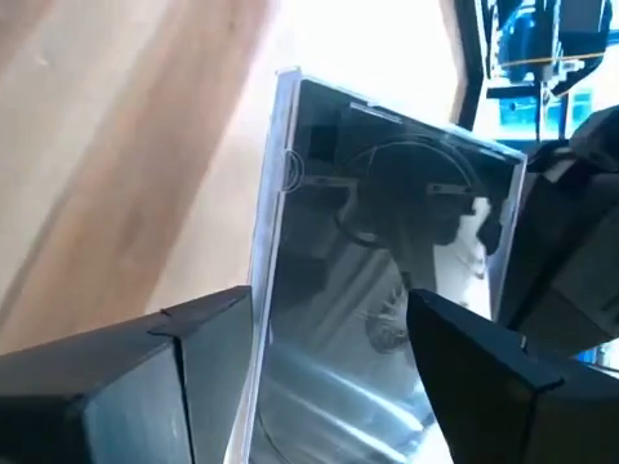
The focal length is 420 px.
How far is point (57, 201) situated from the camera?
4.49 inches

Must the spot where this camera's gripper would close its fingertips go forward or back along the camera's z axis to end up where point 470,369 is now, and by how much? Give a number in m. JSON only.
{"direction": "back", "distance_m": 0.033}

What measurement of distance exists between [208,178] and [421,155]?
0.086m

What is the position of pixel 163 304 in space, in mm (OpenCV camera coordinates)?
(-55, 28, 156)

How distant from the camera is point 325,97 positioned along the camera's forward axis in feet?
0.373

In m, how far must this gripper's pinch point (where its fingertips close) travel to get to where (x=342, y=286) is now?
0.011

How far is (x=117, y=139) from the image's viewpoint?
12.9cm

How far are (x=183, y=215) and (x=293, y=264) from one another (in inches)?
2.59

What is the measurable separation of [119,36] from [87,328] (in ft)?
0.296

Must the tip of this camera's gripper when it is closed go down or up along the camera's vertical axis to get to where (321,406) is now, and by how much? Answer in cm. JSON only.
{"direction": "down", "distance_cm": 3.1}

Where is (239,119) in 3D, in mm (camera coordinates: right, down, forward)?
(-31, -49, 181)

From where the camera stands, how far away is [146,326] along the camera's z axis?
0.236 ft

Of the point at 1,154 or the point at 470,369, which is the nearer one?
the point at 470,369

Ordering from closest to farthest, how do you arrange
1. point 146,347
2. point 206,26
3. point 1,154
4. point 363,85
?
point 146,347, point 1,154, point 206,26, point 363,85

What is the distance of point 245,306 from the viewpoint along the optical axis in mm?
99

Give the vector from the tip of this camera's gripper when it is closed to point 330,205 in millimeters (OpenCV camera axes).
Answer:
(-1, -26, 7)

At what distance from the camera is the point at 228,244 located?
187mm

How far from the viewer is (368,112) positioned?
11.9cm

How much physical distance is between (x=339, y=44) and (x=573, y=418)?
0.249 m

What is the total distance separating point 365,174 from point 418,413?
3.05 inches

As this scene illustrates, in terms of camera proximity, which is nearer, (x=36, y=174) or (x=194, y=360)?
(x=194, y=360)

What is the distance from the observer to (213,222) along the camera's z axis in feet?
0.577

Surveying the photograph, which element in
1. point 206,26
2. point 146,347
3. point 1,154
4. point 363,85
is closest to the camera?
point 146,347

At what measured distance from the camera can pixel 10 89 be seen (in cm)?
10.0

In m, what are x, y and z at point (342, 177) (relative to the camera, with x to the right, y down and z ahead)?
(0.009, -0.015, 0.117)
